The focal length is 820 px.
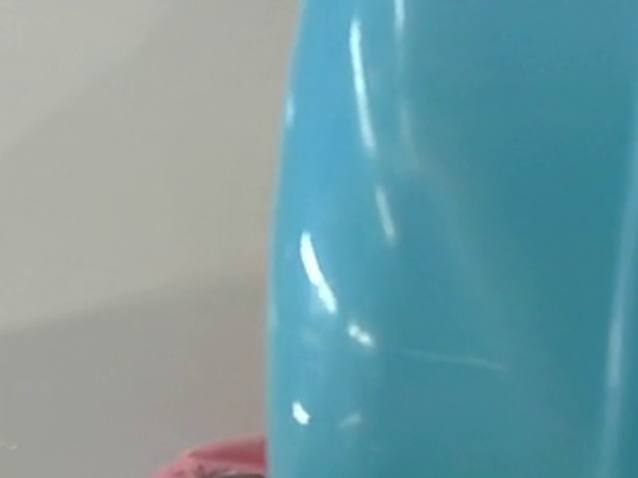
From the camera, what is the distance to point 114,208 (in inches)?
27.50

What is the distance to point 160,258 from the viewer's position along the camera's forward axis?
2.303ft

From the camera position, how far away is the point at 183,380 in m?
0.733

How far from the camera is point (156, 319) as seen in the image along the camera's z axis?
721 mm

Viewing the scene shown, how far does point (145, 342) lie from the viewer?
0.732m

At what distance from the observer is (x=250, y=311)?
694 mm

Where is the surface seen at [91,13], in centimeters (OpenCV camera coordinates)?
(-16.2, -16.3, 65.3)

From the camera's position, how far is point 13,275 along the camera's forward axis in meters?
0.745

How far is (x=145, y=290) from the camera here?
71.4 cm

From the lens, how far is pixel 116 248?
71.0 cm

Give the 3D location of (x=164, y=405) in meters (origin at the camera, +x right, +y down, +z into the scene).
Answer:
(-0.134, 0.148, 0.747)

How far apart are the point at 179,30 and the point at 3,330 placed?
0.318m

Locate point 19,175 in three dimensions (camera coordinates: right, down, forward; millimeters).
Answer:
(-235, -49, 712)
